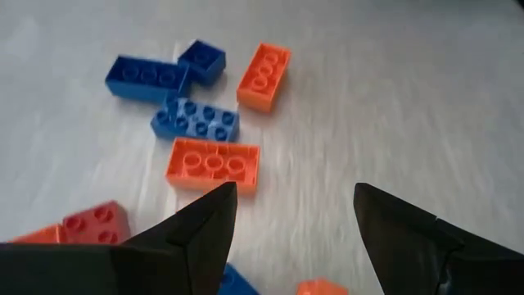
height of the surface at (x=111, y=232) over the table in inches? 1.0
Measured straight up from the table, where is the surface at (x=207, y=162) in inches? 1.0
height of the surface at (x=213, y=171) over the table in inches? 1.0
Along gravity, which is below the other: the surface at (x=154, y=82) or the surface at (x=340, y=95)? surface at (x=340, y=95)
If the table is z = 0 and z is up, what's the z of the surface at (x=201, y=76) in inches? 0.9
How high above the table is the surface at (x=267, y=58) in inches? 1.1
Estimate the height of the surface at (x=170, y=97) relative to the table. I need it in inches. 1.1
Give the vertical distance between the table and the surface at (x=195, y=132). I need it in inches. 1.0
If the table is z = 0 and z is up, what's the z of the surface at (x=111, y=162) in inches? 0.0
